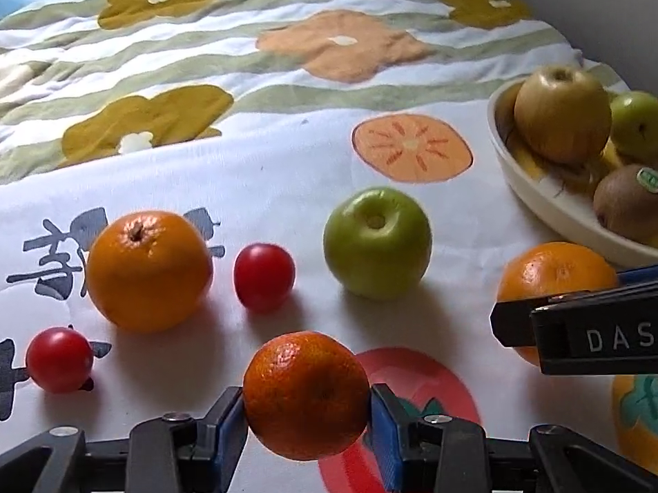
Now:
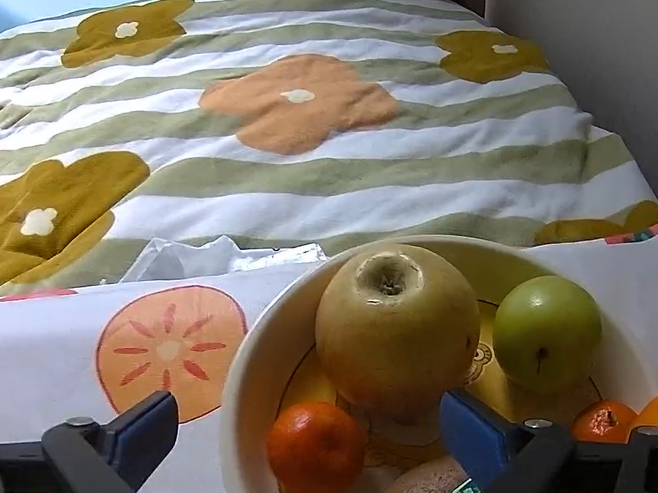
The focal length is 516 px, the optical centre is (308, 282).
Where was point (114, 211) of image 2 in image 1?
[216, 127]
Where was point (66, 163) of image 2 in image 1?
[149, 96]
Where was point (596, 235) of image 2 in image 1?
hidden
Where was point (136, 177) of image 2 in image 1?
[221, 104]
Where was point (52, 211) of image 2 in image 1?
[148, 134]
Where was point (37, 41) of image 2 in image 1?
[67, 10]
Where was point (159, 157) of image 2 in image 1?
[238, 88]
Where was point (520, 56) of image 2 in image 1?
[514, 8]
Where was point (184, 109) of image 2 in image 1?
[246, 52]
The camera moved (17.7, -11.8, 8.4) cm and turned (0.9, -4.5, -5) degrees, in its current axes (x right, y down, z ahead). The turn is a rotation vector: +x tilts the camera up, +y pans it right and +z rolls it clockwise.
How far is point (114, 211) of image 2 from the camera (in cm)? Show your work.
In image 1: (216, 127)
Lens distortion: too large to triangulate
Estimated depth ≈ 57.6 cm
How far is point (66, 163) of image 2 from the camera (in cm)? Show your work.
In image 1: (149, 96)
Lens distortion: too large to triangulate
Estimated depth ≈ 65.2 cm
